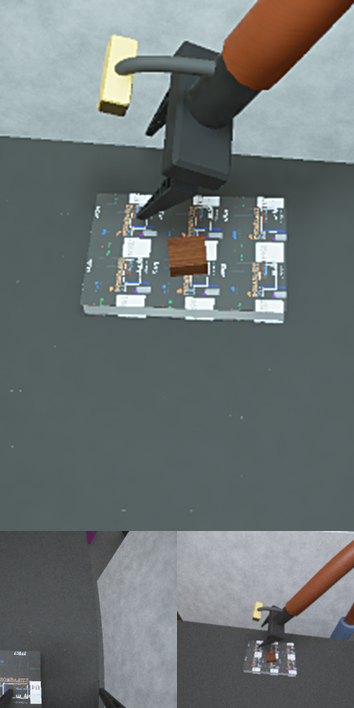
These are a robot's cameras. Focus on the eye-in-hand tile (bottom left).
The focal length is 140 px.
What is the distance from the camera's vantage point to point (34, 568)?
24.8cm

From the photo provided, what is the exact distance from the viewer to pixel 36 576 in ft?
0.790

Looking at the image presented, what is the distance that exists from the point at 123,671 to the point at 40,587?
2.069 ft

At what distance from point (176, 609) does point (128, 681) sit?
400 millimetres

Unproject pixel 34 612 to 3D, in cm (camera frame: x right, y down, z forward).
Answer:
(-8.1, -1.1, 21.0)

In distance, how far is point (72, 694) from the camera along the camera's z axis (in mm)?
179

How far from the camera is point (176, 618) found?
1.512 ft

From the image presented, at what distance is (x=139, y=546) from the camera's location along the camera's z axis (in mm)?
693

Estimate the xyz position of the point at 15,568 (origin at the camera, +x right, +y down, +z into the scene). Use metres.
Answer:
(-0.130, -0.098, 0.233)

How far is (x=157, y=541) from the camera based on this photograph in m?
0.561

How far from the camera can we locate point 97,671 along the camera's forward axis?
207 mm

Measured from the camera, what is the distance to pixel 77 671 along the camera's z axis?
0.642 ft

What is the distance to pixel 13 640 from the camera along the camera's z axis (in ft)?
0.589

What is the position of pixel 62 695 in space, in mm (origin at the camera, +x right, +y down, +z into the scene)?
(-33, 102, 173)
